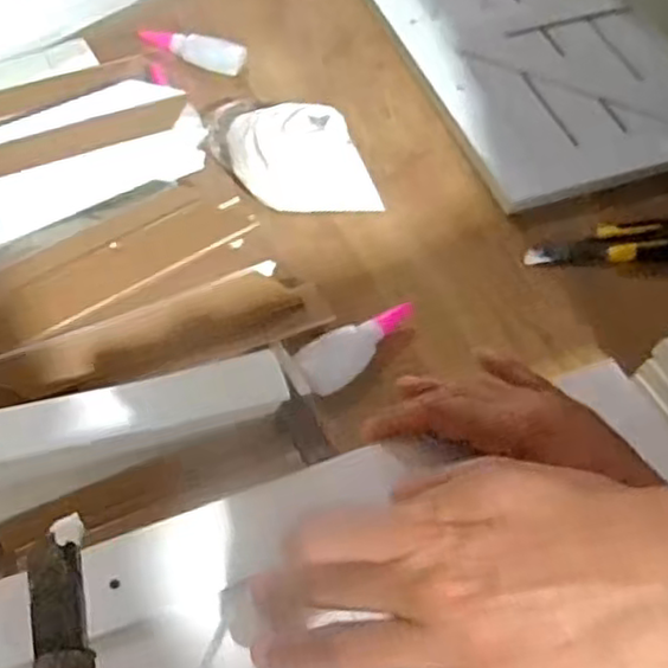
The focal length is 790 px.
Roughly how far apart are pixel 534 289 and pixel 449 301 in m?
0.068

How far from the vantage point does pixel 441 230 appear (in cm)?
67.6

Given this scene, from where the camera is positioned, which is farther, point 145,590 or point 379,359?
point 379,359

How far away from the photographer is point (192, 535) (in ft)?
1.182

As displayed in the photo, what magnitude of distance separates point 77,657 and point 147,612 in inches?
4.55

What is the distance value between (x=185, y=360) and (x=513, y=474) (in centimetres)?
29.3

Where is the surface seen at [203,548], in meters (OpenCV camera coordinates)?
(-0.062, 0.101, 0.357)

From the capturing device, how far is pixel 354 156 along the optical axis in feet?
2.198

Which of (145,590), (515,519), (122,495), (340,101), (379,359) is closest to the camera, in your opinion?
(515,519)

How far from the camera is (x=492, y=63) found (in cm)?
77.8

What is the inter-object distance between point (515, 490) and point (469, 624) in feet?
0.163

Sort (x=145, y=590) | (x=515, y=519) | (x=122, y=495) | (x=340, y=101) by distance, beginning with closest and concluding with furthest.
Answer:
1. (x=515, y=519)
2. (x=145, y=590)
3. (x=122, y=495)
4. (x=340, y=101)

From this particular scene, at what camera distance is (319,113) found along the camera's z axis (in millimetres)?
657

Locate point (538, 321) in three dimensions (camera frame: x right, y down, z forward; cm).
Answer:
(14.9, -0.6, 63.9)

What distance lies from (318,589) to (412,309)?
36.6 cm

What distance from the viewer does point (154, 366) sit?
53.0 cm

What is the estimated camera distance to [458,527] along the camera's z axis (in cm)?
28.8

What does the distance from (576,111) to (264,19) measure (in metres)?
0.305

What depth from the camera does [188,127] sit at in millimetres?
627

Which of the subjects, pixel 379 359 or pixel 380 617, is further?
pixel 379 359

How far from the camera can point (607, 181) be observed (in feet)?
2.320

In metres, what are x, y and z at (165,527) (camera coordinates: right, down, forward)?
(-0.080, 0.092, 0.360)
